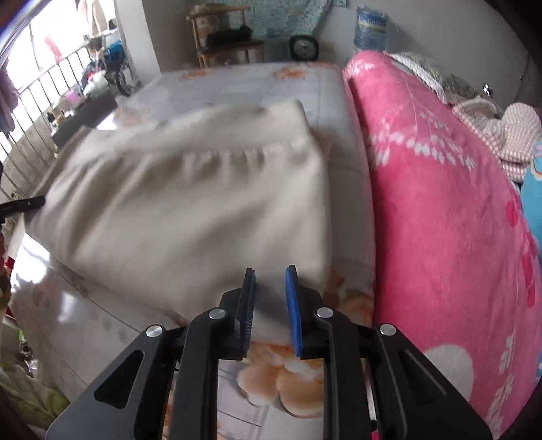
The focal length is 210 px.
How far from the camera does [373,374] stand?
0.049 metres

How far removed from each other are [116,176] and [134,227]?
8.1cm

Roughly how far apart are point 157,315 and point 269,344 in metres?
0.099

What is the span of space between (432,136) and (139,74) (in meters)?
2.040

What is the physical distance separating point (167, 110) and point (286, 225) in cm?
36.1

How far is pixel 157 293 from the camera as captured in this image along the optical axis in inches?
5.25

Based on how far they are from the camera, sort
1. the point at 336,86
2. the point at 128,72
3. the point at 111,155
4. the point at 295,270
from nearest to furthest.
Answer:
the point at 295,270 < the point at 111,155 < the point at 336,86 < the point at 128,72

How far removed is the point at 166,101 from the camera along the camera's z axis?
0.362 metres

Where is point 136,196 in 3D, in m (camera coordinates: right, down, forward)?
(-0.125, -0.026, 0.169)

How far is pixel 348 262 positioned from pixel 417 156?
0.509 ft

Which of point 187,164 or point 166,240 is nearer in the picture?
point 166,240

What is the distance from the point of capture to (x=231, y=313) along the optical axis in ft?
0.258

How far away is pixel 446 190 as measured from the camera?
0.495 ft

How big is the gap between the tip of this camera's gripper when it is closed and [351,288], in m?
0.058

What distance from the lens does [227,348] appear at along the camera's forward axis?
63mm

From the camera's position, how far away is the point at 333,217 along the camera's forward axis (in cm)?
16.5

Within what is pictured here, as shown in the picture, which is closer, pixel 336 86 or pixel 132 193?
pixel 132 193

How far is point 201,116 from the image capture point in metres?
0.215

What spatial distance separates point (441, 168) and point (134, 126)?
0.499 metres

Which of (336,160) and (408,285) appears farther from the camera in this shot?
(336,160)

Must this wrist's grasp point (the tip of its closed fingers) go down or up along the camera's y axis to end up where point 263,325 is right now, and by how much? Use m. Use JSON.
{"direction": "down", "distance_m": 0.027}

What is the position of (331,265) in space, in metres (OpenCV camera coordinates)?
(0.041, 0.027, 0.129)

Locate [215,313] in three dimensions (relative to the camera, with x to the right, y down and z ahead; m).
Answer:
(-0.021, 0.036, 0.076)

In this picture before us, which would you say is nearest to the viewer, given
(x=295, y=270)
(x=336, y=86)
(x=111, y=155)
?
(x=295, y=270)

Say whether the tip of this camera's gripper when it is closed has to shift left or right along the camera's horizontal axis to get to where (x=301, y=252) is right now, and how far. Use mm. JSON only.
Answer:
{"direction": "right", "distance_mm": 20}

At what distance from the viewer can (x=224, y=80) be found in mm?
392

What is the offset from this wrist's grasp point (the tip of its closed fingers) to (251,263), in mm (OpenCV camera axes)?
(-12, -10, 9)
